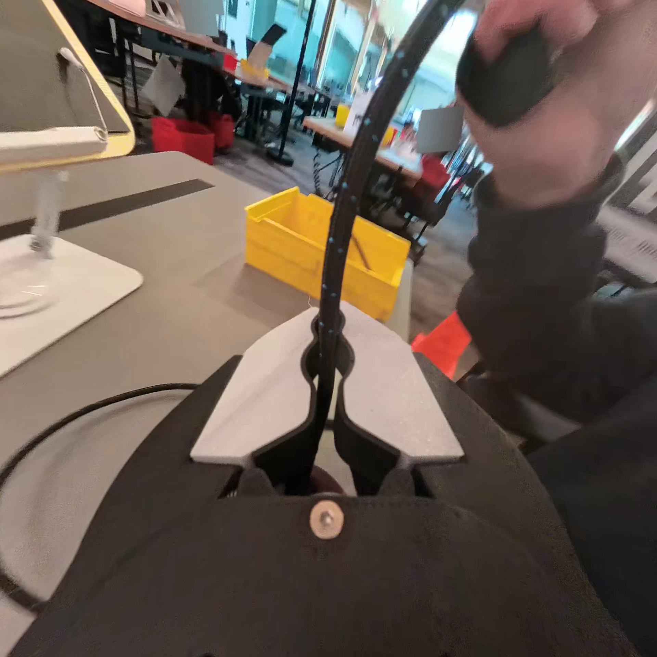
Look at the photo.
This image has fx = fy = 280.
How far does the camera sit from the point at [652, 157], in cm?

The point at [652, 157] sits about 50.5cm away.

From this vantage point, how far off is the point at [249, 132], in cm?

Roughly 386.8cm.

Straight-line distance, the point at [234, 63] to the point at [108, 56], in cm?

roughly 104.9cm

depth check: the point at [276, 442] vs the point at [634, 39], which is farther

The point at [634, 39], by depth.

